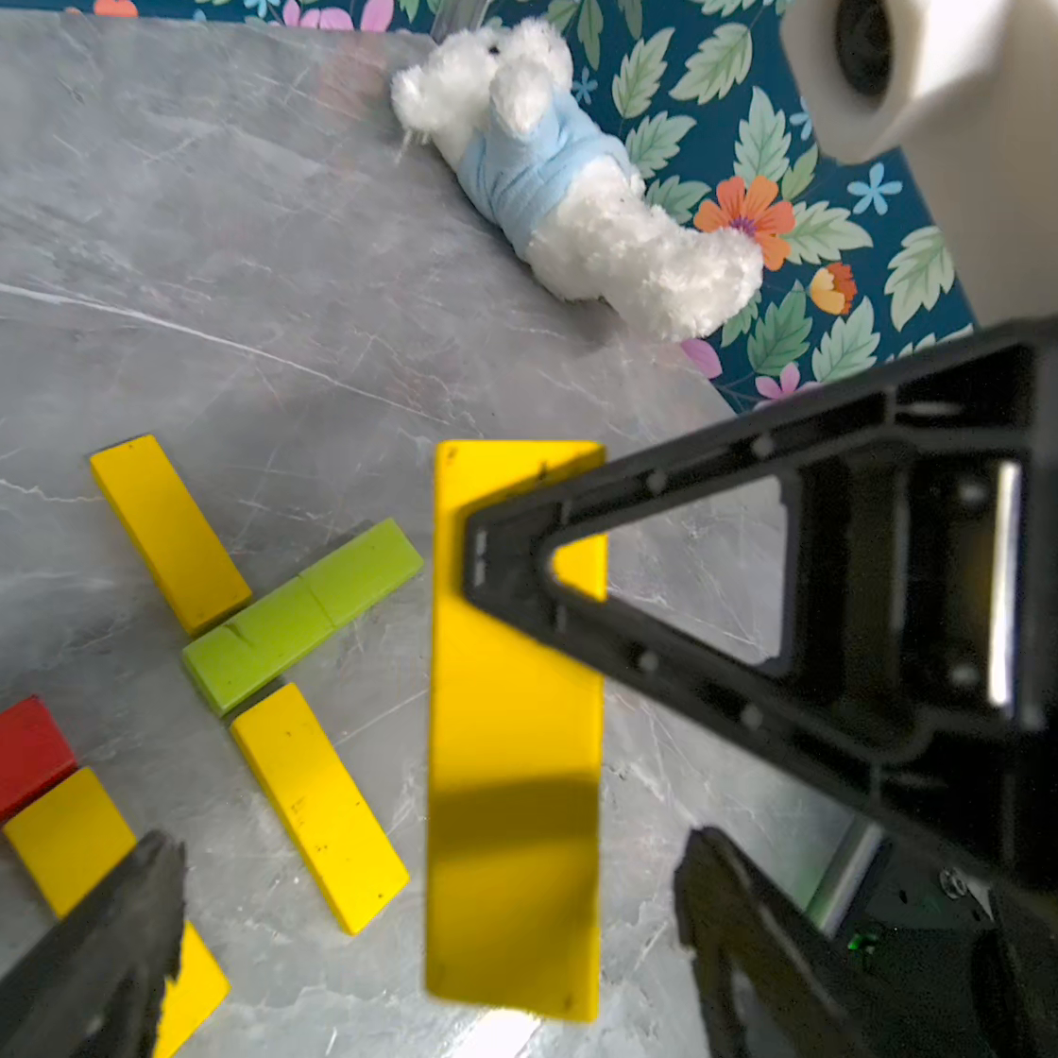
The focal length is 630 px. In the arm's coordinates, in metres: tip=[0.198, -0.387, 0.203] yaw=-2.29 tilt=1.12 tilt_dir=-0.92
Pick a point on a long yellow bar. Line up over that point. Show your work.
Long yellow bar: at (512, 714)
Where the gripper would land: (410, 871)
Gap right in the picture ~ 0.010 m
Gap up in the picture ~ 0.021 m
Picture right, in the arm's axes = (cos(yaw), sin(yaw)) = (cos(-2.29), sin(-2.29)) = (-0.659, -0.752)
Picture up, in the arm's axes = (-sin(yaw), cos(yaw)) = (0.752, -0.659)
Move = gap right * picture right + gap up * picture up = 0.010 * (-0.659, -0.752) + 0.021 * (0.752, -0.659) = (0.009, -0.021) m
Target = tip + move = (0.198, -0.387) + (0.009, -0.021) = (0.207, -0.408) m
Distance to move = sqrt(0.009**2 + (-0.021)**2) = 0.023 m
Lined up before moving (within 0.02 m)? 0.023 >= 0.02, so no
